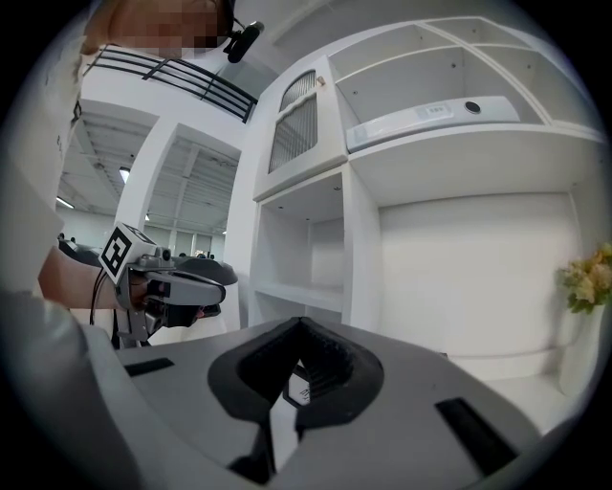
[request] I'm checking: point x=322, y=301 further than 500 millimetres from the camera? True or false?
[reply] False.
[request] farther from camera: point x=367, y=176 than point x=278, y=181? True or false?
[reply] False.
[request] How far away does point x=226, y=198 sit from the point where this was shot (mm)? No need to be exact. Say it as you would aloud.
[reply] Two thousand nine hundred fifteen millimetres.
